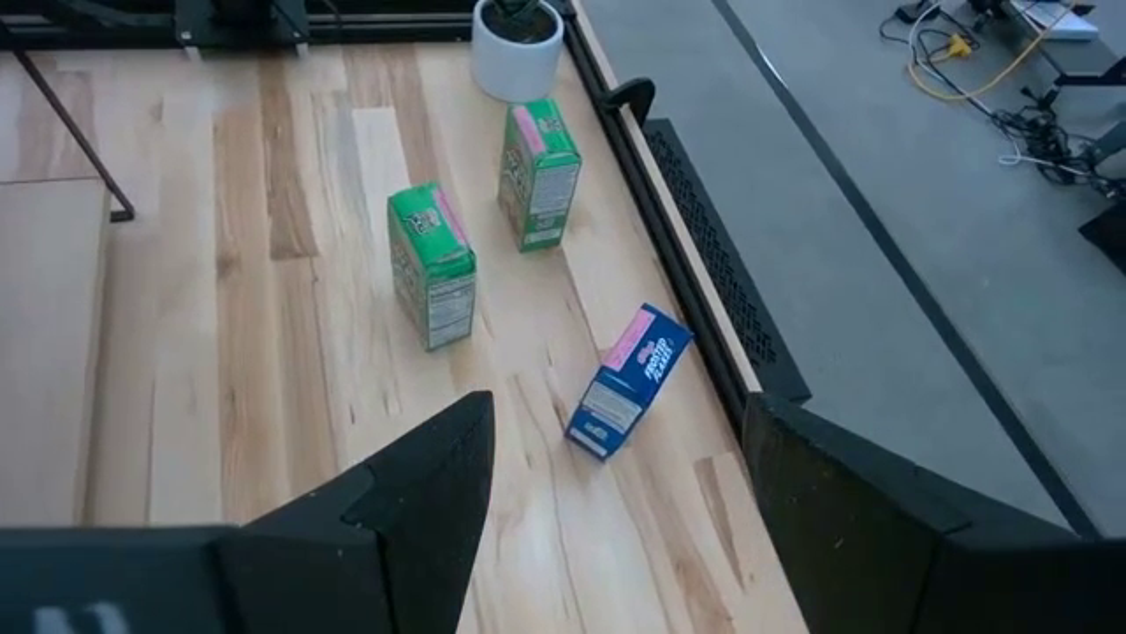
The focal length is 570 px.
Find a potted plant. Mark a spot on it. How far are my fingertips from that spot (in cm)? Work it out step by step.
Where the fingertips would meet: at (625, 418), depth ≈ 10.9 cm
Potted plant: at (518, 25), depth ≈ 61.7 cm
Ahead = object depth - fingertip depth = 61.7 - 10.9 = 50.8 cm
Right of the fingertips ≈ -6.7 cm
Down from the fingertips ≈ -34.0 cm
Distance = √(ahead² + right² + down²) = √(50.8² + (-6.7)² + (-34.0)²) = 61.5 cm
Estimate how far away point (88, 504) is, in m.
0.386
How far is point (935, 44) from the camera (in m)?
2.822
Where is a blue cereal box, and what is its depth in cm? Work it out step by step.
Pixel: (639, 361)
Edge pixels: (602, 366), (651, 399)
Apparent span = √((651 - 602)² + (399 - 366)²) = 59 px
True span ≈ 3.8 cm
Distance from the camera = focal length × true span / apparent span = 570 × 3.8 / 59 = 36.7 cm
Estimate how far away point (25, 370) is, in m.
0.380
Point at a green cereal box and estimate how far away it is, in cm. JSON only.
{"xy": [431, 254], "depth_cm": 39.1}
